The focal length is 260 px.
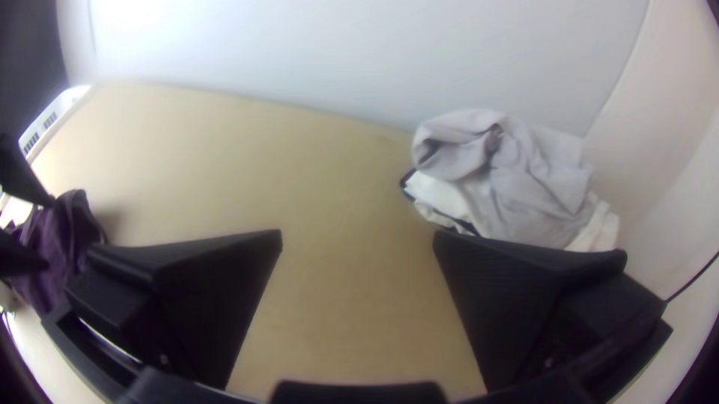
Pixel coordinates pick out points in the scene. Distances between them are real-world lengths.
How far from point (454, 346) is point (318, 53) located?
0.596m

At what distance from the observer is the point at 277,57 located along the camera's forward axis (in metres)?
0.550

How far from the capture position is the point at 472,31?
1.457 ft

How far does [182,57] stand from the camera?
558 millimetres

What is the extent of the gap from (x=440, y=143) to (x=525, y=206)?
0.119m

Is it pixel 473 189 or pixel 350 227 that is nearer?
pixel 473 189

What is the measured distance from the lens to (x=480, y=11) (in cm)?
41.0

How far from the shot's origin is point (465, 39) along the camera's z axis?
0.460 metres

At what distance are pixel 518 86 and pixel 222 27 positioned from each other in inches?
28.98

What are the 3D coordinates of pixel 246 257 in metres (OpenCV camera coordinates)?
(-0.038, 0.029, 0.077)

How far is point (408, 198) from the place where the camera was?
1.299 feet

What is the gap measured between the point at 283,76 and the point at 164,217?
1.420 ft

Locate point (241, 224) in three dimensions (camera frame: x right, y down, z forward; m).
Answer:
(-0.156, 0.069, 0.310)

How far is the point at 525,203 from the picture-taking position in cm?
21.6

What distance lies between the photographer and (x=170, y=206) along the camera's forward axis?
29.6cm

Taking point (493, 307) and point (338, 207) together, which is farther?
point (338, 207)

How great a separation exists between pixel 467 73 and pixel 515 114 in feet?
0.588

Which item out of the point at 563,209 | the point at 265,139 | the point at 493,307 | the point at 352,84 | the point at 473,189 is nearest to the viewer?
the point at 493,307

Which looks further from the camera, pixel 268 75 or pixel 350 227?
pixel 268 75

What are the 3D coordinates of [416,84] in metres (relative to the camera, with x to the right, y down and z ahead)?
(0.129, -0.199, 0.554)

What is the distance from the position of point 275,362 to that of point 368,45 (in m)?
0.569

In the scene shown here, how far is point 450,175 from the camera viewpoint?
0.278 metres

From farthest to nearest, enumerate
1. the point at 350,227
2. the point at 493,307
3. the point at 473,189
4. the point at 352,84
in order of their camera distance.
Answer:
the point at 352,84
the point at 350,227
the point at 473,189
the point at 493,307
